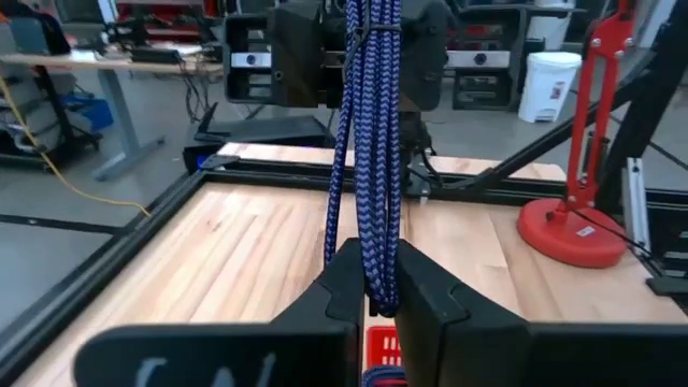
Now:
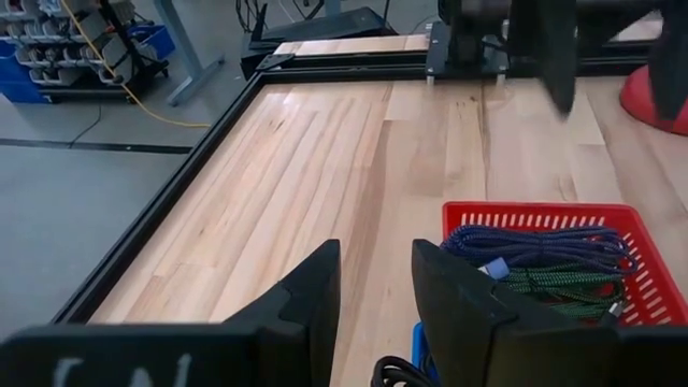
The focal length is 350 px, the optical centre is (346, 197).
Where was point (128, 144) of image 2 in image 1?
[33, 217]
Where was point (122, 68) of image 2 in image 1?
[46, 136]
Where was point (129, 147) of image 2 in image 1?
[33, 221]
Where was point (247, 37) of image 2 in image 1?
[194, 127]
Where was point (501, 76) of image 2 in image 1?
[423, 199]
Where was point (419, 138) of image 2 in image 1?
hidden
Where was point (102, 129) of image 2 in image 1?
[6, 198]
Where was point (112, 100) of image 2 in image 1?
[24, 167]
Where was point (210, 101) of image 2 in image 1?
[142, 178]
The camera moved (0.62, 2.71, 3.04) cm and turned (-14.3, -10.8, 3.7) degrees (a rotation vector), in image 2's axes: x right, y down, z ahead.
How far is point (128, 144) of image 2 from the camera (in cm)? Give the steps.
Match in image 1: (33, 217)
Lens distortion: small
Without the rotation = (33, 217) rotated by (14.3, 10.8, -3.7) degrees = (132, 148)
Shift in x = 132 − 128 = 4 px, too small to triangulate
Estimated depth ≈ 233.8 cm
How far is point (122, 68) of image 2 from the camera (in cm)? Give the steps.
Match in image 1: (46, 136)
Lens distortion: small
Without the rotation = (46, 136) rotated by (14.3, 10.8, -3.7) degrees = (125, 72)
Shift in y = 72 − 68 = 4 px, too small to triangulate
Estimated depth ≈ 265.6 cm
